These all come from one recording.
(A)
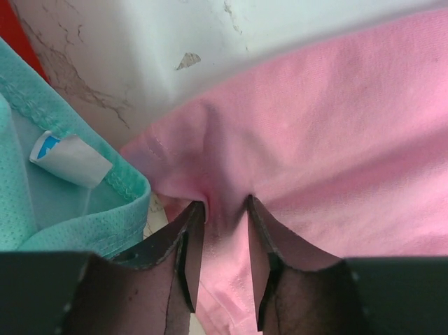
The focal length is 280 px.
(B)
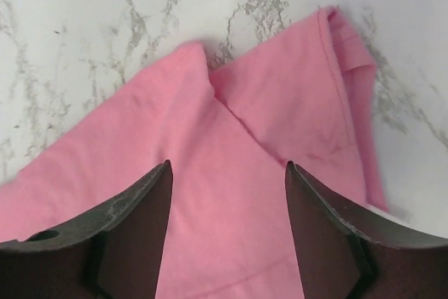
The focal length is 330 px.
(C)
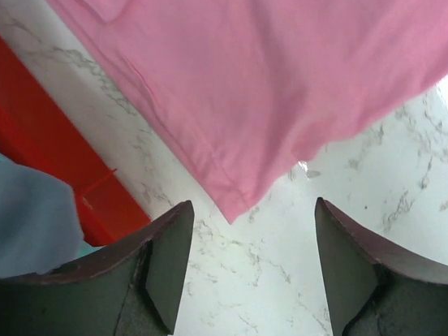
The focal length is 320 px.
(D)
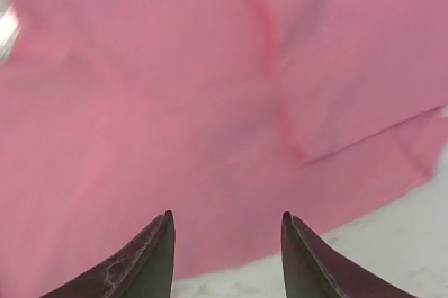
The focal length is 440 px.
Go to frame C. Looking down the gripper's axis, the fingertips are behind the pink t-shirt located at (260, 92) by 10.6 cm.
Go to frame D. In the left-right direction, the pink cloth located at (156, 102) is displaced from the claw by 4.6 cm left.
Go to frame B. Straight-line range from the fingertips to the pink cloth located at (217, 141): 8.3 cm.
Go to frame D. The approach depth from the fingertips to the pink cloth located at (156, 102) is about 13.7 cm.
